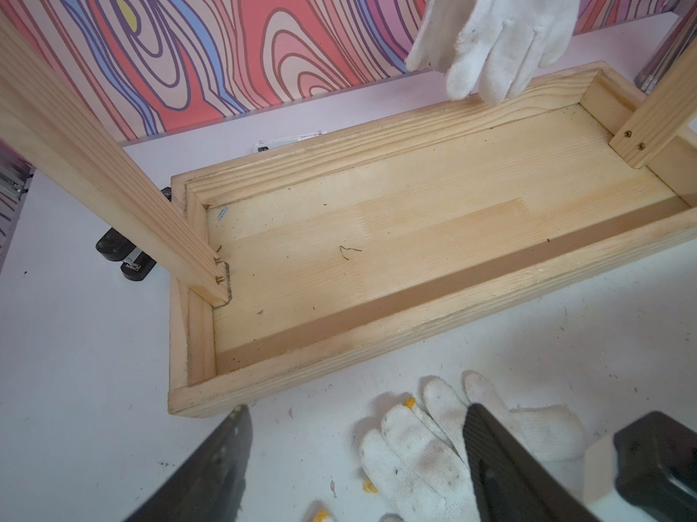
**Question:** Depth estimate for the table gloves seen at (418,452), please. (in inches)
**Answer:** 9.1 in

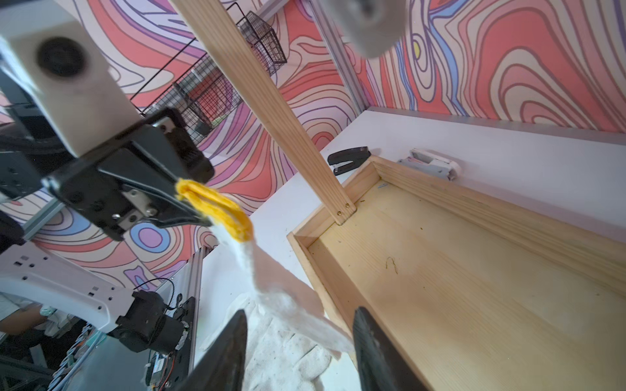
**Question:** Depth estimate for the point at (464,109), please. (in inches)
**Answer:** 18.1 in

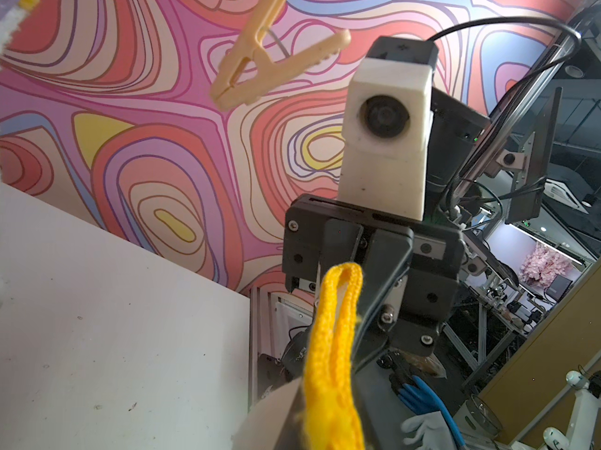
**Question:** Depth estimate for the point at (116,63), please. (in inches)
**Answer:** 22.3 in

